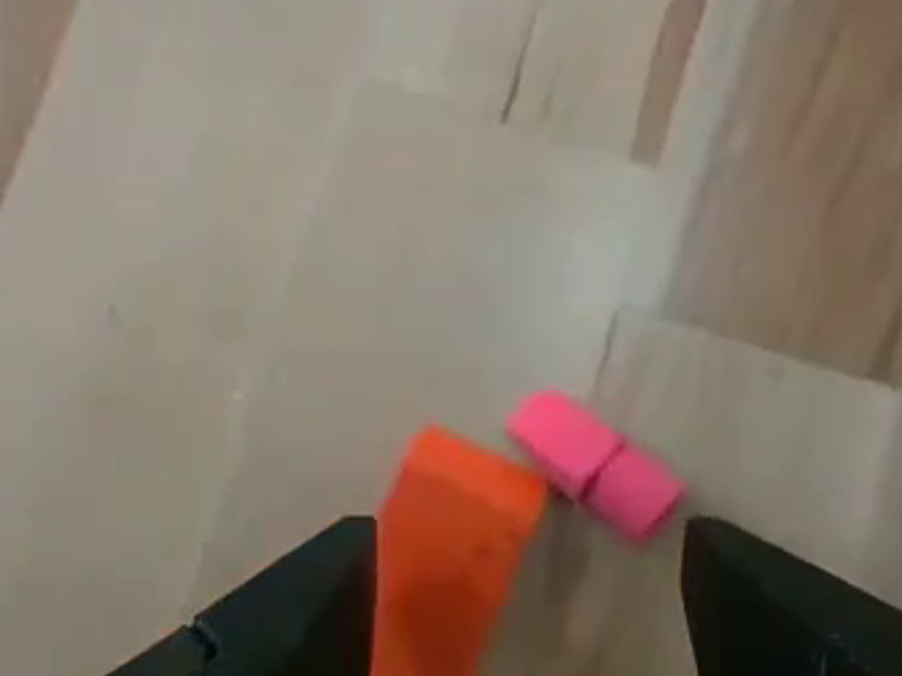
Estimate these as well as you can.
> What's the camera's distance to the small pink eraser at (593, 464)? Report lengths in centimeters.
Approximately 11.6 centimeters.
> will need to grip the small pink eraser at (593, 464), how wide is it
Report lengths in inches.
Approximately 0.6 inches.
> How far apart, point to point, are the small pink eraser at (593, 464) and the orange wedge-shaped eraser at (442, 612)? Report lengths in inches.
Approximately 1.1 inches.
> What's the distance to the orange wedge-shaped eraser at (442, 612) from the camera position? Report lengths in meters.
Approximately 0.116 meters.
